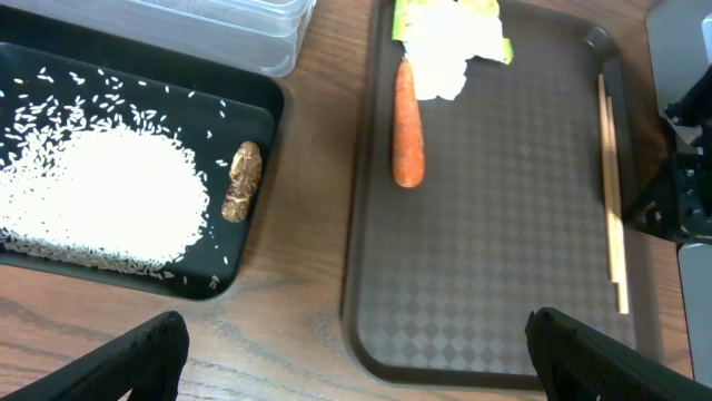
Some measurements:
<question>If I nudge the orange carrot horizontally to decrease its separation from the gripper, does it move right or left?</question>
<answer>Left</answer>
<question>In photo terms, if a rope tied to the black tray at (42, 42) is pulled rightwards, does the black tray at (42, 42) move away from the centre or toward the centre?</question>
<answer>Toward the centre</answer>
